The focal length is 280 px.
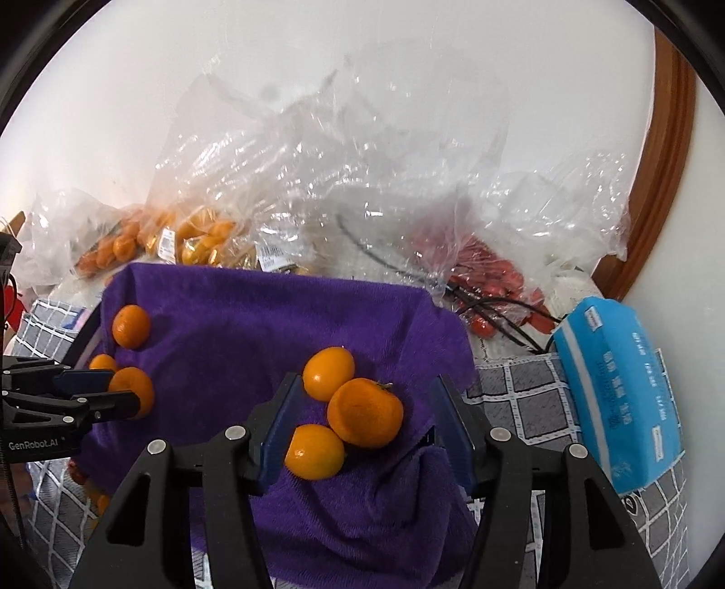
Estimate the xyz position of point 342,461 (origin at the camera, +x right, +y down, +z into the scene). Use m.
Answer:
(-0.013, 0.084, 0.136)

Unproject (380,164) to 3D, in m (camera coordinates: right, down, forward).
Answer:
(0.009, -0.096, 0.169)

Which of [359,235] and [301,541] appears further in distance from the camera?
[359,235]

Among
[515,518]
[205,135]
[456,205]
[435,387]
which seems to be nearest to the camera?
[515,518]

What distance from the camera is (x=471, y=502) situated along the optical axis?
13.4cm

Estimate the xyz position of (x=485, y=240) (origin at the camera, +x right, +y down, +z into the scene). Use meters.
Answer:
(0.128, -0.073, 0.278)

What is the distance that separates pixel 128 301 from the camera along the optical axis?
0.215m

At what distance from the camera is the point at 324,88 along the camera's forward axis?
23.4cm

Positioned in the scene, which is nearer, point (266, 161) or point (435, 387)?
point (435, 387)

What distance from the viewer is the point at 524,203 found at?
26.0cm

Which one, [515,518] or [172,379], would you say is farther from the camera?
[172,379]

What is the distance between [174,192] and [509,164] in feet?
1.326

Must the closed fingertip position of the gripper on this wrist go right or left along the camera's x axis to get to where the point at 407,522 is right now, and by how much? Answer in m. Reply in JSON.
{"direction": "right", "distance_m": 0.019}

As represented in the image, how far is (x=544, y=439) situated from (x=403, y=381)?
0.115 metres

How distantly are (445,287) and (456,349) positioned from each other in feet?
0.202

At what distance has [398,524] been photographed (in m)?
0.114

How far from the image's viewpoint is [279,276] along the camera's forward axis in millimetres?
221

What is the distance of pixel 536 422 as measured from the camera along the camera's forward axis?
16.4 centimetres

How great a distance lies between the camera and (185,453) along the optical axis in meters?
0.063

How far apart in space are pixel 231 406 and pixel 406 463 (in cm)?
12.3

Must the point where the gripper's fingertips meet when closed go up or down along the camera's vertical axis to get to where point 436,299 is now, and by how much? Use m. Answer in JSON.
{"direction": "up", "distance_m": 0.043}

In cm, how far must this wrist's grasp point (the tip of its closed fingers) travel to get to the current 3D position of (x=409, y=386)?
5.1

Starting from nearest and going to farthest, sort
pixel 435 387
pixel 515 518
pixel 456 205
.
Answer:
pixel 515 518 → pixel 435 387 → pixel 456 205

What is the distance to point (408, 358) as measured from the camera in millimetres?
188

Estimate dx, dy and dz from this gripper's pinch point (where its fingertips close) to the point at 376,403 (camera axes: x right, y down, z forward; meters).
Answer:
(0.004, 0.014, 0.013)

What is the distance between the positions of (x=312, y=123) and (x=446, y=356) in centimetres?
21.1

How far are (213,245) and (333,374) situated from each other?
209mm
